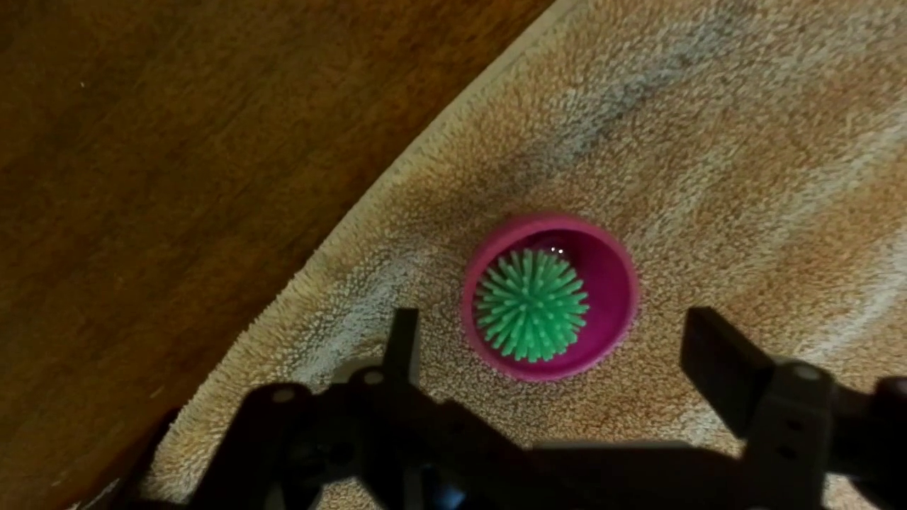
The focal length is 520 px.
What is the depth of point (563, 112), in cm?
17.1
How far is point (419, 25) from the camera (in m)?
0.169
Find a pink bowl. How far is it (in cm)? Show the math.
Position in the image: (610, 302)
Endpoints: (461, 297), (638, 297)
Size in the image = 638 - 461 = 177 px
True size: about 5.9 cm
Depth = focal length * true size / size in the image = 520 * 5.9 / 177 = 17.3 cm
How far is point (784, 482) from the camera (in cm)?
7.6
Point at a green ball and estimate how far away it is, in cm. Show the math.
Position in the image: (533, 306)
Endpoints: (506, 356), (557, 254)
Size in the image = sqrt((557 - 506)^2 + (356 - 254)^2) = 114 px
True size: about 3.8 cm
Depth = focal length * true size / size in the image = 520 * 3.8 / 114 = 17.3 cm
